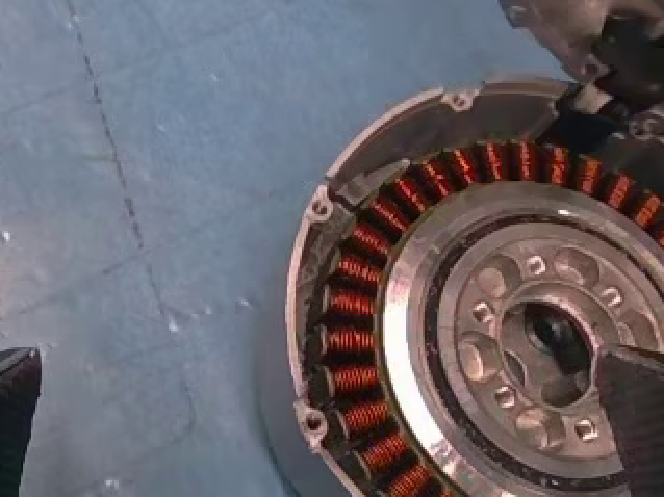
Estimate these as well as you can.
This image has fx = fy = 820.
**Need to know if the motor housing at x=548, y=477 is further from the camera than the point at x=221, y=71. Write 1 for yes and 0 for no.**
0

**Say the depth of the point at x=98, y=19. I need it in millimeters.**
178mm.

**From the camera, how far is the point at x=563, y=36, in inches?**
5.6in.

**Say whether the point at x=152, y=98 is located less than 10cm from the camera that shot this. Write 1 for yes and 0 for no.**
0

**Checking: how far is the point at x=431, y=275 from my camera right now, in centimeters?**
14.6cm.

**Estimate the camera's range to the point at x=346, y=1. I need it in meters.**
0.201m.

